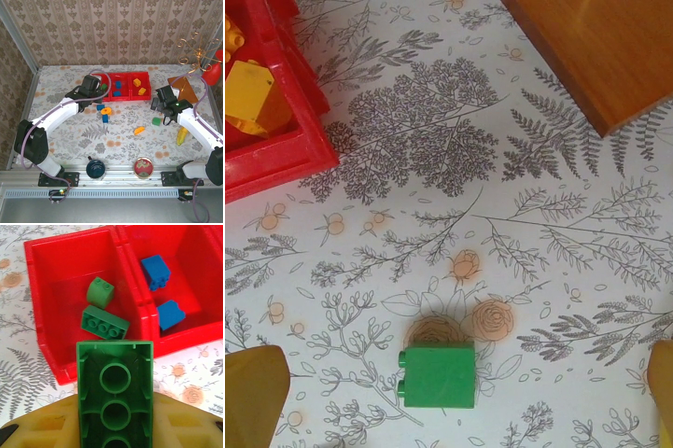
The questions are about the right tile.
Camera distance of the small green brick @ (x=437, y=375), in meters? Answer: 0.20 meters
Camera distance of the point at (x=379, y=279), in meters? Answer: 0.24 meters
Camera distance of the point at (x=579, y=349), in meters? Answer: 0.23 meters
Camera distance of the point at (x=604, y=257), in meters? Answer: 0.24 meters
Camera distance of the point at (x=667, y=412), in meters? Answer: 0.09 meters
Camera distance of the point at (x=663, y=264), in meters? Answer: 0.23 meters
